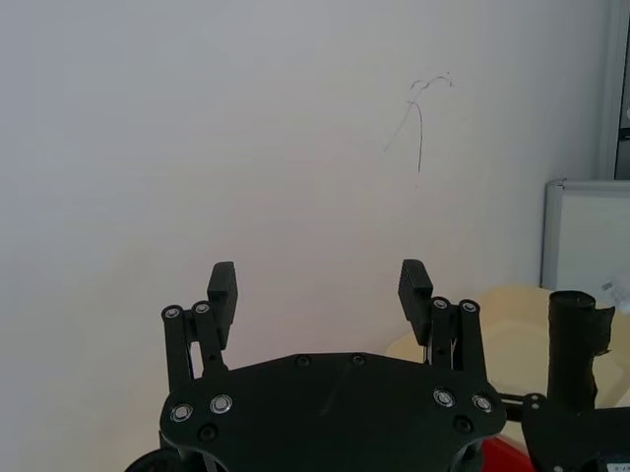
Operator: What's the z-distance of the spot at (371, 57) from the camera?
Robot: 539 millimeters.
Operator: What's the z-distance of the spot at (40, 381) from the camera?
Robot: 368 millimeters.
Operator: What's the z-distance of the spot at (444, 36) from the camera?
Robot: 623 millimeters.
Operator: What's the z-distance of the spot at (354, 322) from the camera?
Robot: 596 millimeters.
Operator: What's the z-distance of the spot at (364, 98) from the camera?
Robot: 543 millimeters.
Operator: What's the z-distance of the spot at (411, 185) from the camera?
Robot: 627 millimeters.
